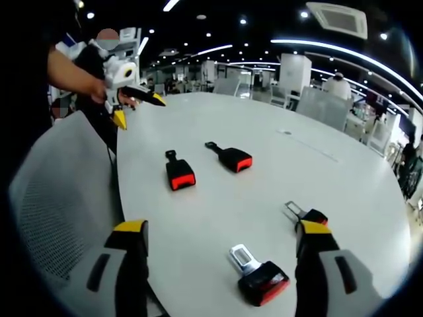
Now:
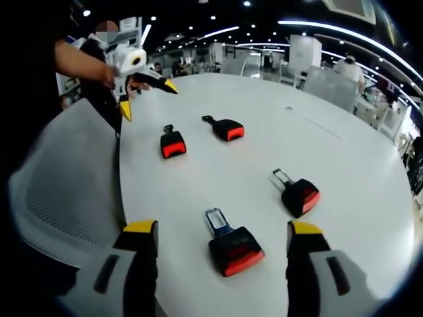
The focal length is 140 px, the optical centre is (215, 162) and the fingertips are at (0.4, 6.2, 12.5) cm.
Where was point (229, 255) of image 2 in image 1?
[261, 289]
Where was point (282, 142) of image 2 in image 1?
[287, 171]
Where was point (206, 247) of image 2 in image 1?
[235, 285]
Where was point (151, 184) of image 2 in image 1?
[162, 220]
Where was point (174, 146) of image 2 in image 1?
[184, 178]
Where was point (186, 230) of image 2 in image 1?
[211, 271]
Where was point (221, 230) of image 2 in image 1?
[248, 266]
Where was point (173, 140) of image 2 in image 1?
[181, 171]
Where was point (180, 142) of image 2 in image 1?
[190, 173]
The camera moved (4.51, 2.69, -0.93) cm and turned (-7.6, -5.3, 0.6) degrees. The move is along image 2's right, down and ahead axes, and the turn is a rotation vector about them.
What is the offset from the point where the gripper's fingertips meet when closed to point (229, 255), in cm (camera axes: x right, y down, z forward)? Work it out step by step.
In image 1: (261, 289)
Lens distortion: too large to triangulate
Depth by eye ≈ 11.1 cm
Right of the camera ≈ 1.2 cm
Down from the camera ≈ 8.8 cm
Offset = (right, down, depth) - fingertips = (1.2, 8.8, 11.1) - (0.4, 6.2, 12.5) = (0.8, 2.6, -1.4) cm
Between the fingers? no
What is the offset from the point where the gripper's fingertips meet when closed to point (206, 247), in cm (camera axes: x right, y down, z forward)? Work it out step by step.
In image 1: (235, 285)
Lens distortion: too large to triangulate
Depth by eye ≈ 14.6 cm
Right of the camera ≈ -1.1 cm
Down from the camera ≈ 10.2 cm
Offset = (right, down, depth) - fingertips = (-1.1, 10.2, 14.6) - (0.4, 6.2, 12.5) = (-1.5, 4.0, 2.1) cm
Between the fingers? no
